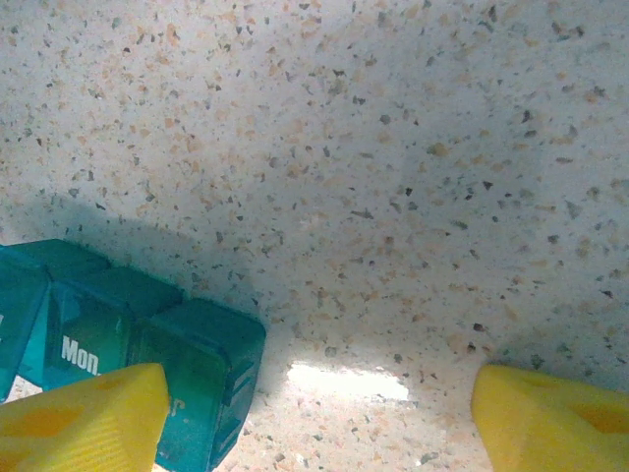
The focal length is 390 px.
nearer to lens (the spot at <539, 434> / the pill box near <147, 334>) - The spot at <539, 434>
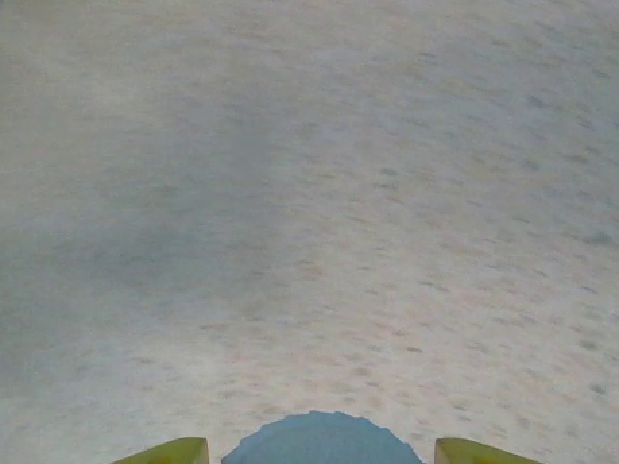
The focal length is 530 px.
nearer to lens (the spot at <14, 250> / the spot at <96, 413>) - The spot at <96, 413>
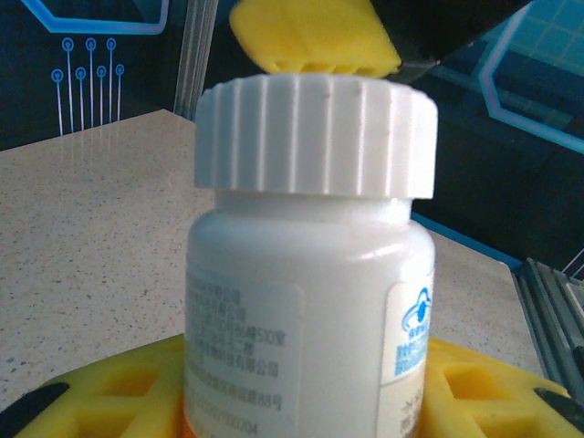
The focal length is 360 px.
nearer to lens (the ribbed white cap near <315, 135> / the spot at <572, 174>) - The ribbed white cap near <315, 135>
